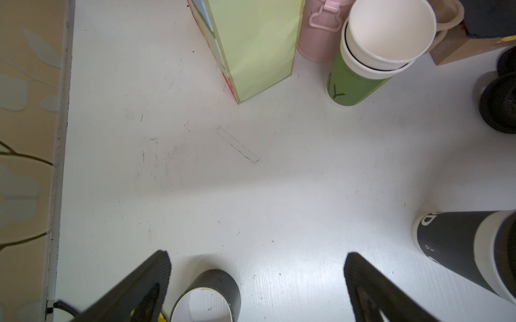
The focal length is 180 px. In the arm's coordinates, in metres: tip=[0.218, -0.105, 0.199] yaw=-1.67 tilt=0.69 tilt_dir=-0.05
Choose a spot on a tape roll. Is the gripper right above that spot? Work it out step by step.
Tape roll: at (215, 281)
Spot straight below the gripper: (260, 225)
Gap right in the image ≈ -0.060 m
Gap up in the image ≈ -0.066 m
Image right, in the arm's axes = (cos(yaw), sin(yaw)) = (cos(-1.67), sin(-1.67)) = (-0.099, -0.995)
Image up, in the arm's axes = (-sin(yaw), cos(yaw)) = (0.995, -0.099)
Move = gap right × image right + gap up × image up = -0.060 × (-0.099, -0.995) + (-0.066) × (0.995, -0.099) = (-0.060, 0.066) m
Target = tip + move = (0.218, -0.105) + (-0.060, 0.066) = (0.158, -0.039) m
Distance to move = √((-0.060)² + 0.066²) = 0.089 m
Lined up (within 0.02 m)? 0.089 ≥ 0.02, so no
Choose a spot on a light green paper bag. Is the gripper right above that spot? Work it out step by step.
Light green paper bag: at (250, 30)
Spot straight below the gripper: (260, 225)
Gap right in the image ≈ -0.008 m
Gap up in the image ≈ 0.203 m
Image right, in the arm's axes = (cos(yaw), sin(yaw)) = (cos(-1.67), sin(-1.67)) = (-0.099, -0.995)
Image up, in the arm's axes = (-sin(yaw), cos(yaw)) = (0.995, -0.099)
Move = gap right × image right + gap up × image up = -0.008 × (-0.099, -0.995) + 0.203 × (0.995, -0.099) = (0.203, -0.012) m
Target = tip + move = (0.218, -0.105) + (0.203, -0.012) = (0.421, -0.117) m
Distance to move = √(0.203² + (-0.012)²) = 0.203 m
Lined up (within 0.02 m)? 0.203 ≥ 0.02, so no
